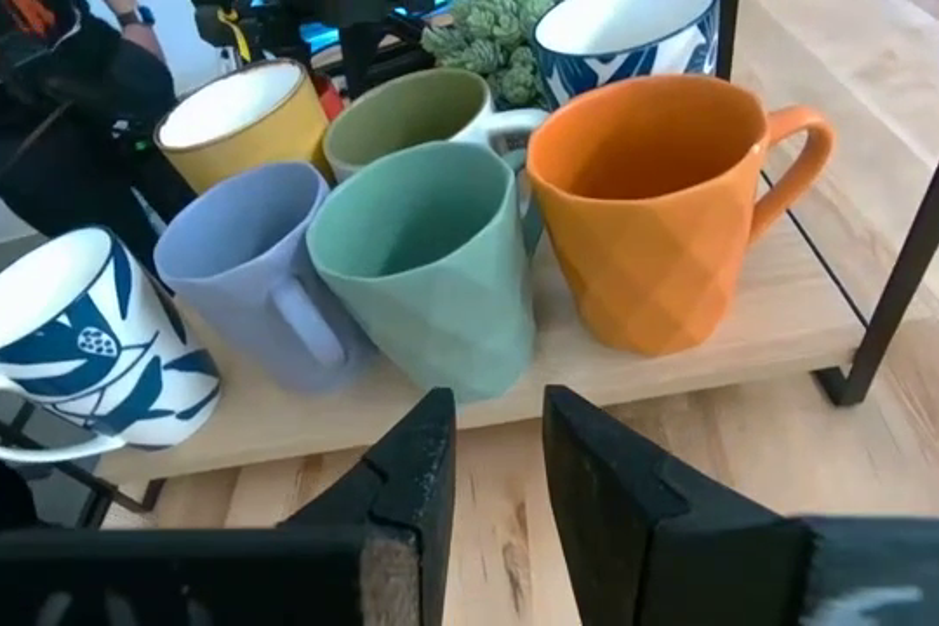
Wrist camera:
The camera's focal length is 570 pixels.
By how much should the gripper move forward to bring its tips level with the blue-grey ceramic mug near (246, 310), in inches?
5.4 in.
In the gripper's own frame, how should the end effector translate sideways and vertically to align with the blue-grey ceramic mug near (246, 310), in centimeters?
Left by 10.0 cm, down by 3.1 cm.
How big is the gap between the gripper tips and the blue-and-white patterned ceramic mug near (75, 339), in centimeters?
22.2 cm.
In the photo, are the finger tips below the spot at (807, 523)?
Nope.
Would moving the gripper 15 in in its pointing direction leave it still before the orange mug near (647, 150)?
Nope.
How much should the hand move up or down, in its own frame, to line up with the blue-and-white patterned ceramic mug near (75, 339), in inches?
Down by 1.7 in.
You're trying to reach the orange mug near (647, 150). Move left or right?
Right.
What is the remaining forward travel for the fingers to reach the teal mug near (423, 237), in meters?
0.179 m.
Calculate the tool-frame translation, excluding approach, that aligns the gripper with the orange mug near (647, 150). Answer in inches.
Right by 3.1 in, up by 1.4 in.
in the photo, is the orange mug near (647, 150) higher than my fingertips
Yep.
